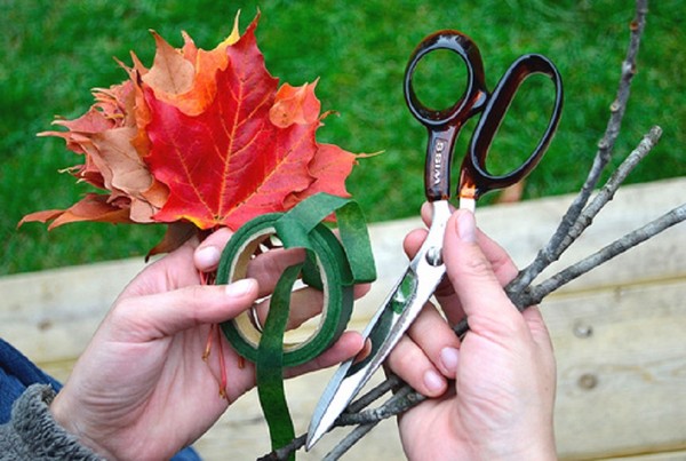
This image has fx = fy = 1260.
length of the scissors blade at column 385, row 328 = 12.6 cm
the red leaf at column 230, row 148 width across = 9.4 cm
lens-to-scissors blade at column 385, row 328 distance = 57.8 cm
